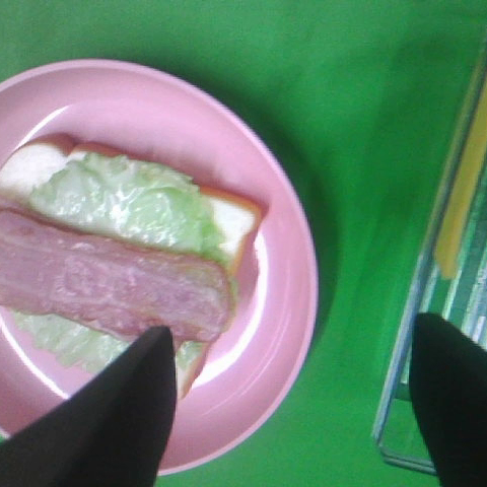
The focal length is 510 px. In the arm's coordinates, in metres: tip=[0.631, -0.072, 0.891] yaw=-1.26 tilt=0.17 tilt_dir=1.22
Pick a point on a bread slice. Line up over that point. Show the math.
Bread slice: pixel (38, 159)
Spot straight below the gripper: (311, 227)
Offset right in the picture ≈ -0.134 m
Offset up in the picture ≈ 0.026 m
Picture right, in the arm's axes = (cos(yaw), sin(yaw)) = (cos(-1.26), sin(-1.26)) = (0.306, -0.952)
Picture up, in the arm's axes = (-sin(yaw), cos(yaw)) = (0.952, 0.306)
Move = offset right * picture right + offset up * picture up = -0.134 * (0.306, -0.952) + 0.026 * (0.952, 0.306) = (-0.016, 0.136) m
New position = tip + move = (0.631, -0.072) + (-0.016, 0.136) = (0.615, 0.064) m
Length of the move = sqrt((-0.016)^2 + 0.136^2) = 0.137 m
Lined up before moving (within 0.02 m)? 0.137 >= 0.02, so no
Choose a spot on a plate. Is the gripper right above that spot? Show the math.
Plate: pixel (135, 109)
Spot straight below the gripper: (311, 227)
Offset right in the picture ≈ -0.091 m
Offset up in the picture ≈ 0.050 m
Picture right, in the arm's axes = (cos(yaw), sin(yaw)) = (cos(-1.26), sin(-1.26)) = (0.306, -0.952)
Picture up, in the arm's axes = (-sin(yaw), cos(yaw)) = (0.952, 0.306)
Move = offset right * picture right + offset up * picture up = -0.091 * (0.306, -0.952) + 0.050 * (0.952, 0.306) = (0.020, 0.102) m
New position = tip + move = (0.631, -0.072) + (0.020, 0.102) = (0.651, 0.030) m
Length of the move = sqrt(0.020^2 + 0.102^2) = 0.104 m
Lined up (within 0.02 m)? 0.104 >= 0.02, so no
